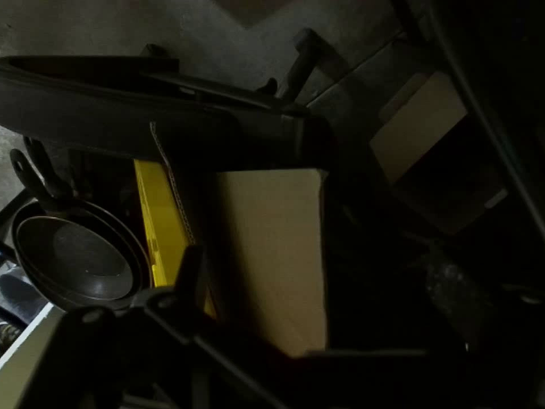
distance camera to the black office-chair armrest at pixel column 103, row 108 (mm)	448
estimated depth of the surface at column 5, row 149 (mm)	1325
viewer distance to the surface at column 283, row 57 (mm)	1042
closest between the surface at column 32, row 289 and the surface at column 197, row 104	surface at column 197, row 104
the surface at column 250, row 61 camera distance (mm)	1059
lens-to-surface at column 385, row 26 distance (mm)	968
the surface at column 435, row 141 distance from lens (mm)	768
